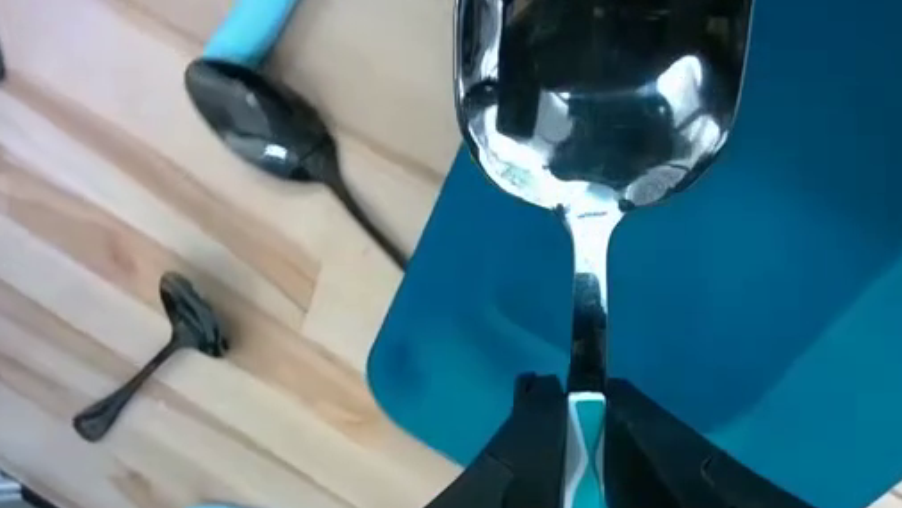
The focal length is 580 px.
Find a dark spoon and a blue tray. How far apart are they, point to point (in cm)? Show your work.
Dark spoon: at (266, 123), depth ≈ 19.5 cm
Blue tray: at (865, 280), depth ≈ 17.3 cm
Offset in the image plane ≈ 19.7 cm
Depth offset = 19.5 - 17.3 = 2.2 cm
Distance = sqrt(offset in the image plane^2 + depth offset^2) = sqrt(19.7^2 + 2.2^2) = 19.8 cm
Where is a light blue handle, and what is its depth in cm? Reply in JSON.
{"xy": [243, 40], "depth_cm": 19.6}
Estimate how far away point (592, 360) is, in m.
0.097
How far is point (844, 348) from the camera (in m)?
0.172
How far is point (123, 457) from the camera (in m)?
0.353
